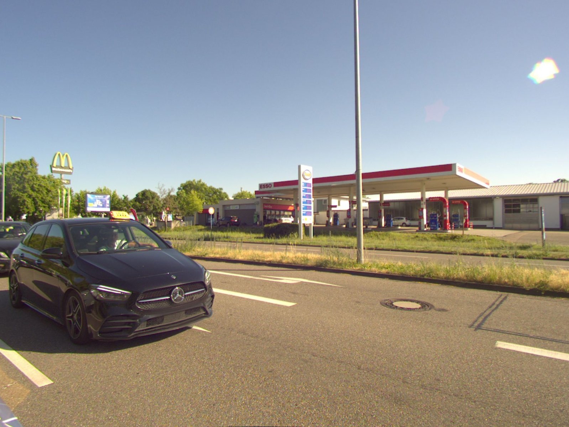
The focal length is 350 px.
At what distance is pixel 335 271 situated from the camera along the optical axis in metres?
9.60

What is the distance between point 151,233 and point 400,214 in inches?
2229

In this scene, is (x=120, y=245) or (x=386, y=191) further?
(x=386, y=191)

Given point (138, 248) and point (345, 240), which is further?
point (345, 240)

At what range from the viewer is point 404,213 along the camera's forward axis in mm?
57909

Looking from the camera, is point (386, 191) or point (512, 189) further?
point (512, 189)

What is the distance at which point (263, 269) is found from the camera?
33.6ft

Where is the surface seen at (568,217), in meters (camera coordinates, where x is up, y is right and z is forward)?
(-0.45, 35.21, 46.37)

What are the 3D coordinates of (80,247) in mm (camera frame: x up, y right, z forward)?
(-533, -3275, 5496)

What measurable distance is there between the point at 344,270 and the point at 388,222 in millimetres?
40253

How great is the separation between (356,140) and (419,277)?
3.90m

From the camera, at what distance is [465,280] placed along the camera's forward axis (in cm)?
788

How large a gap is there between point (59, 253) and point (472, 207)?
55887mm

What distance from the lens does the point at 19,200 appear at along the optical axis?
76.0 m

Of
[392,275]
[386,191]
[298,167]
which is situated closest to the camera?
[392,275]

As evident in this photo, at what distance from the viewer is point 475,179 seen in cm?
3762

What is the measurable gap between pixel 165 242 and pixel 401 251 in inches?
708

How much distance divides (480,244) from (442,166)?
10801 millimetres

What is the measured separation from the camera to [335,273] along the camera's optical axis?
31.2ft

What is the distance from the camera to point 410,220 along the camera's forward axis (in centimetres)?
5714

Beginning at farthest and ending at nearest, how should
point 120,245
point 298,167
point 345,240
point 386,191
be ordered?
1. point 386,191
2. point 298,167
3. point 345,240
4. point 120,245

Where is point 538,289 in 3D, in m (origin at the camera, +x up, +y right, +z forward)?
(-1.39, 4.79, 7.03)

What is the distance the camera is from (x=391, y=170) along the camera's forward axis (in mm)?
35141
